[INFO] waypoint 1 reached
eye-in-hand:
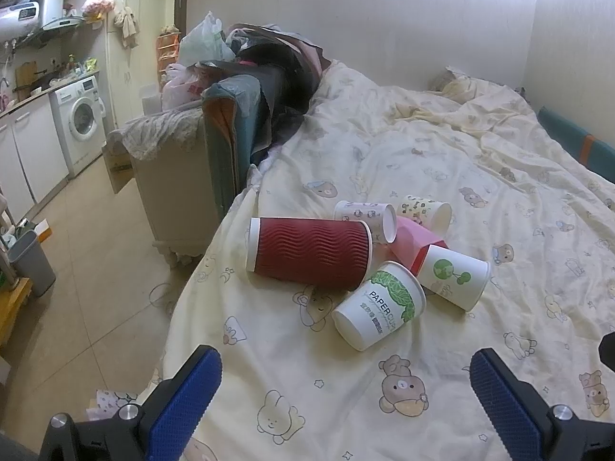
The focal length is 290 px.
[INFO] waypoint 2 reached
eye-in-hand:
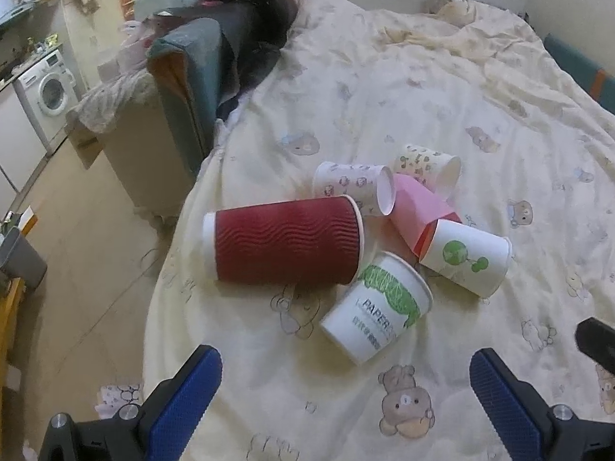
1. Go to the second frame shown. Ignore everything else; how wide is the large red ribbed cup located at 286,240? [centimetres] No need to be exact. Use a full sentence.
A gripper closing on the large red ribbed cup located at 286,240 needs an opening of about 7 centimeters.
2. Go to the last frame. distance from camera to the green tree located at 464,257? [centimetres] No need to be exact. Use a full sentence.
The distance from the camera to the green tree located at 464,257 is 27 centimeters.
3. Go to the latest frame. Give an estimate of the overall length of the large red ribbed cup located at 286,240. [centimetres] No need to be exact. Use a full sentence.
The object referred to as the large red ribbed cup located at 286,240 is roughly 13 centimeters long.
